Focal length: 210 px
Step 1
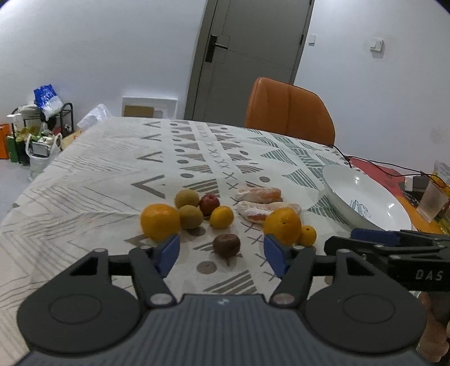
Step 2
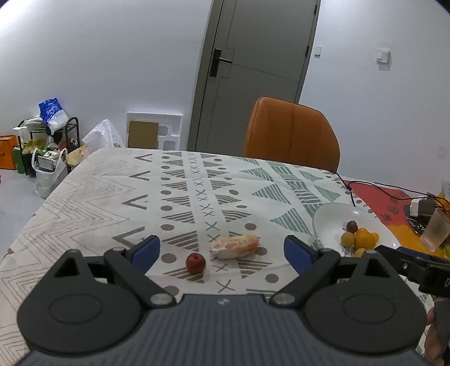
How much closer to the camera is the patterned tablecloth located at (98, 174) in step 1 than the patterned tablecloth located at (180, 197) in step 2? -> 4.0 in
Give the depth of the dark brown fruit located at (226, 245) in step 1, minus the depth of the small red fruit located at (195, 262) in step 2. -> -1.5 in
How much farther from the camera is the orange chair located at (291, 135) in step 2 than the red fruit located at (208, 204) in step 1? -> 23.1 in
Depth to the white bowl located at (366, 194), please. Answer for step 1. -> 14.1 in
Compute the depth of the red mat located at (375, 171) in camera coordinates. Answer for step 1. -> 23.3 in
